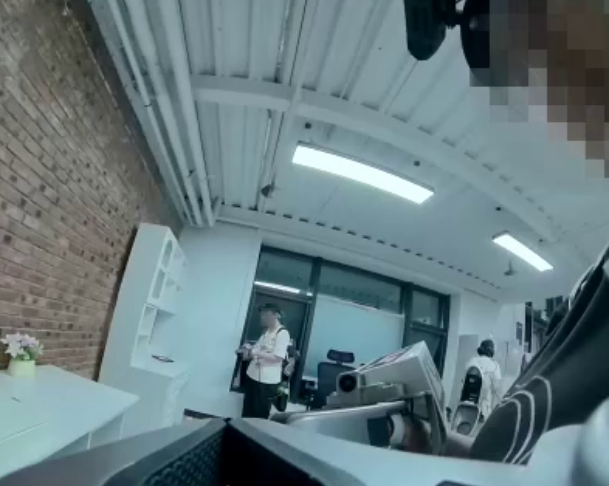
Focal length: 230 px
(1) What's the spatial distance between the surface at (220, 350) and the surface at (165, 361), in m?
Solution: 0.803 m
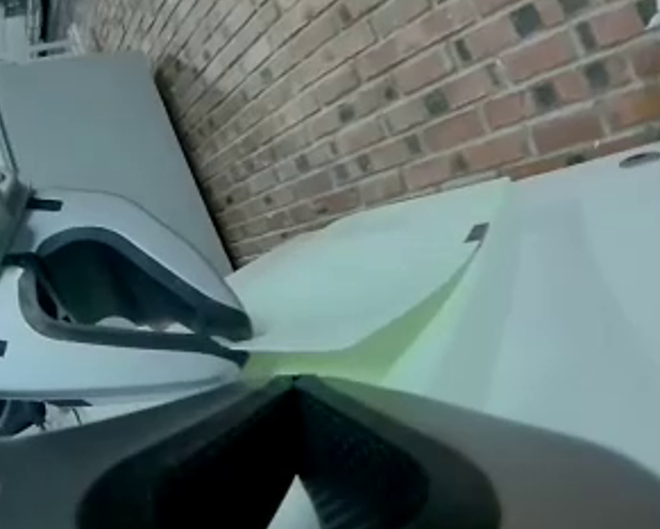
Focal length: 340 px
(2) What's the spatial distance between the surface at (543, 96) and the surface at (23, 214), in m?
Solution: 0.620 m
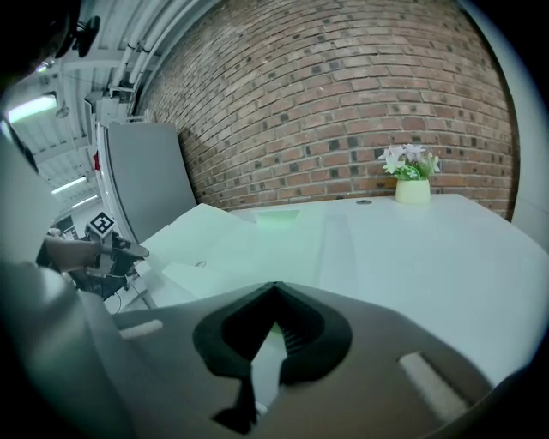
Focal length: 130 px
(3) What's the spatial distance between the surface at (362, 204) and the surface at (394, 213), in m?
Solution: 0.124 m
